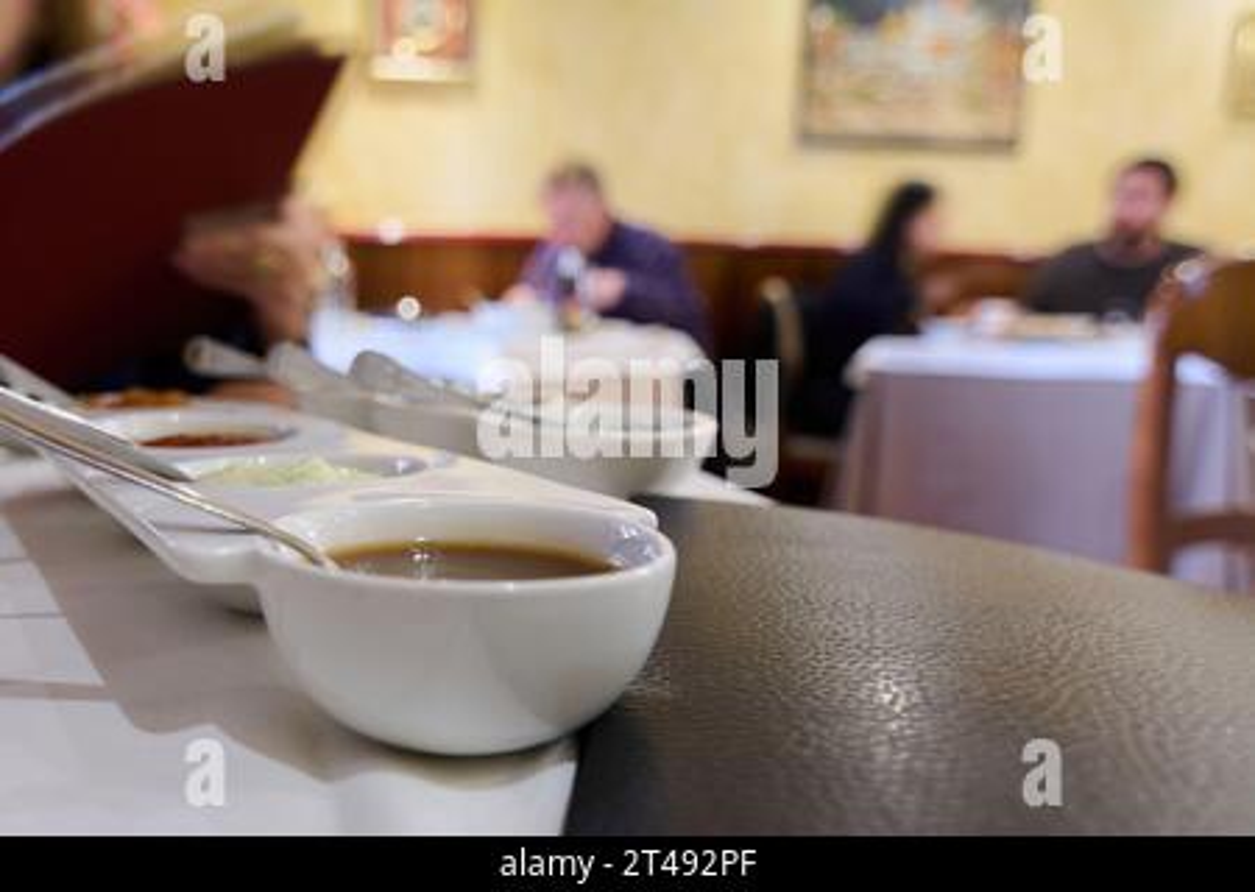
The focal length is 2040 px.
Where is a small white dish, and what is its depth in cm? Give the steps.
Location: (467, 625)
Edge pixels: (271, 631), (662, 620)
Size in the image = √((662 - 271)² + (631 - 620)²) = 391 px
True size ≈ 9.2 cm
Depth = focal length · true size / size in the image = 2040 · 9.2 / 391 = 48.0 cm
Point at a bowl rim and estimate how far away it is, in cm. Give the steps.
Location: (475, 589)
Edge pixels: (257, 556), (676, 556)
Size in the image = 676 - 257 = 419 px
True size ≈ 10.1 cm
Depth = focal length · true size / size in the image = 2040 · 10.1 / 419 = 49.2 cm
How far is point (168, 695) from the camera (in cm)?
53.0
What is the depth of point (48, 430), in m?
0.55
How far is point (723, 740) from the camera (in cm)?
50.0
